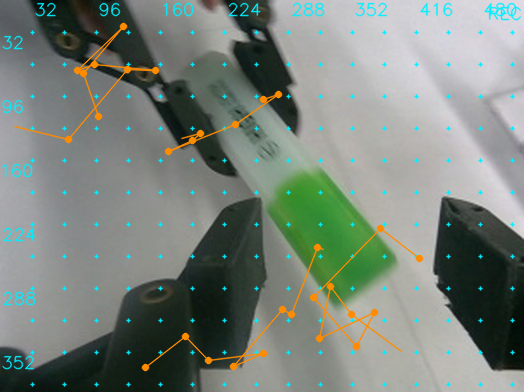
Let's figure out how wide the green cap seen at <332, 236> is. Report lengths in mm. 23 mm, roughly.
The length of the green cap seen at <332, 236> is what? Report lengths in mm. Maybe 42 mm.
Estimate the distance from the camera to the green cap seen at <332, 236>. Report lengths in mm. Depth: 116 mm.
